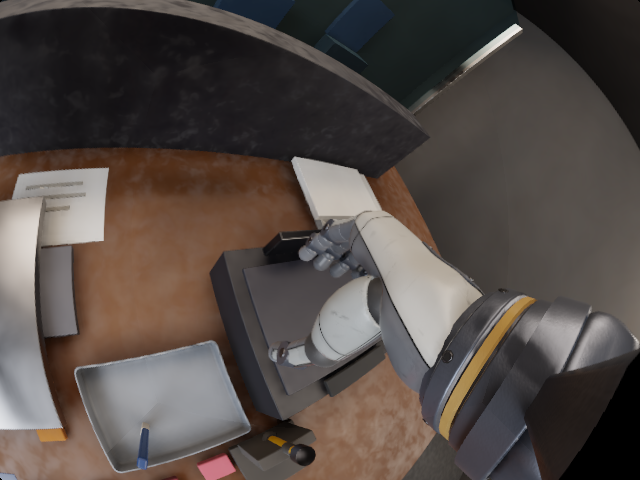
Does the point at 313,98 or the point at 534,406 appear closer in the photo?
the point at 534,406

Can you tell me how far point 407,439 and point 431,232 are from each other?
198.3 centimetres

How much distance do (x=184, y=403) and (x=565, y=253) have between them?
237.1 centimetres

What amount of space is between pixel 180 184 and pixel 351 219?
0.39m

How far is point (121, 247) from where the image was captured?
0.29 m

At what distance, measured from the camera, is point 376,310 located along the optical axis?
3.66 inches

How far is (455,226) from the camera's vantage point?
1.95m

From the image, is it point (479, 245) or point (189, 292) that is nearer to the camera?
point (189, 292)

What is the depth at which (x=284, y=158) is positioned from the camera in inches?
24.20

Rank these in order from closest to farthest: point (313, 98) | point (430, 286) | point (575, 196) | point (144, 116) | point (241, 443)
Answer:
point (430, 286), point (241, 443), point (144, 116), point (313, 98), point (575, 196)

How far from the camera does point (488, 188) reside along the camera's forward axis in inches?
66.49

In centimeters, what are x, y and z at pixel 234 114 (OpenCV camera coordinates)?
(-17.0, -25.0, 41.3)

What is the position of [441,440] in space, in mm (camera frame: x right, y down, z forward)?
(1119, 1846, 1461)

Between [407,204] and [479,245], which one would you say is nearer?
[407,204]

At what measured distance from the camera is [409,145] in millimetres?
765

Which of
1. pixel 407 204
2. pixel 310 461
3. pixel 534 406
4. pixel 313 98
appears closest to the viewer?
pixel 534 406

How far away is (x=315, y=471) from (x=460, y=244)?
2.12m

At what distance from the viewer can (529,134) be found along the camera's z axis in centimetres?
132.8

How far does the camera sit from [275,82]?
0.38m

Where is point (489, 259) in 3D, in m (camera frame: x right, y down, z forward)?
(1.478, 0.170, 1.731)

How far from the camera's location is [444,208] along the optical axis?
201.7 centimetres

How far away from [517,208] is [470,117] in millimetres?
918

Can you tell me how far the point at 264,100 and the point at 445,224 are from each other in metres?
2.06
